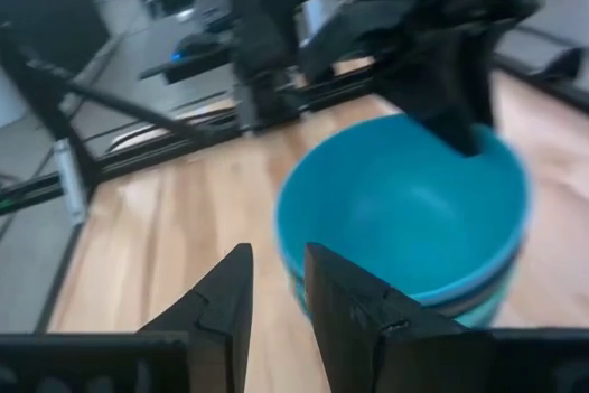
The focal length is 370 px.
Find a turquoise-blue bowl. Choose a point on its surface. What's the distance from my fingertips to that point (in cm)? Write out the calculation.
Where the fingertips would meet: at (278, 256), depth ≈ 10.9 cm
Turquoise-blue bowl: at (412, 207), depth ≈ 28.1 cm
Forward = object depth − fingertip depth = 28.1 − 10.9 = 17.2 cm
Right of the fingertips ≈ 12.1 cm
Down from the fingertips ≈ -0.8 cm
Straight-line distance = √(forward² + right² + down²) = √(17.2² + 12.1² + (-0.8)²) = 21.0 cm
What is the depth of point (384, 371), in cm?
6.0
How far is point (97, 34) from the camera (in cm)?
409.3
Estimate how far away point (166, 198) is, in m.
0.595
